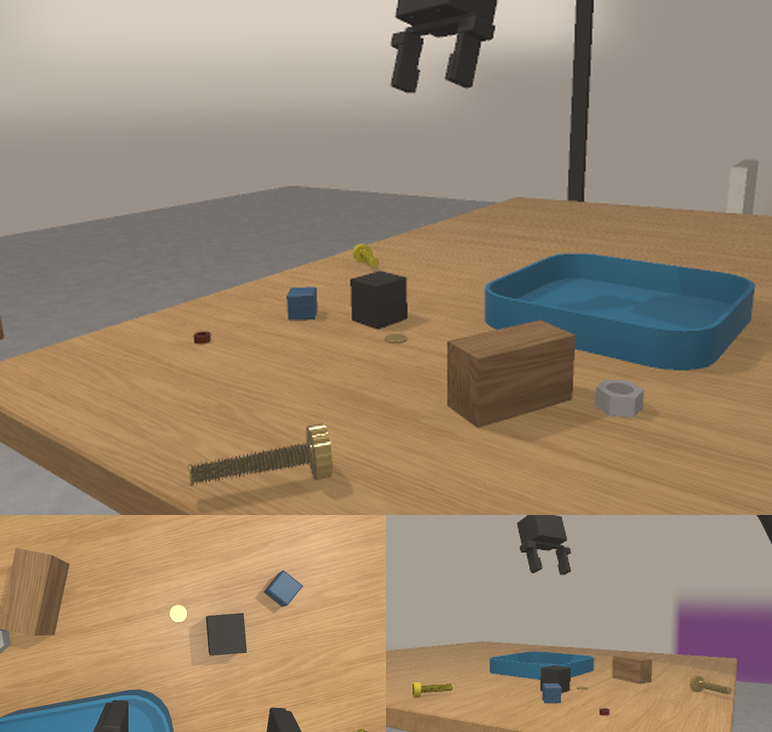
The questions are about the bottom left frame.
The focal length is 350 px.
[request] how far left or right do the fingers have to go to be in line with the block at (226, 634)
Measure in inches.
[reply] Right by 1.2 in
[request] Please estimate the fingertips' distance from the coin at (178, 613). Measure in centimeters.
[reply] 21.5 cm
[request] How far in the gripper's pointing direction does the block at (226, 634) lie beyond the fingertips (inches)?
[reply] 6.7 in
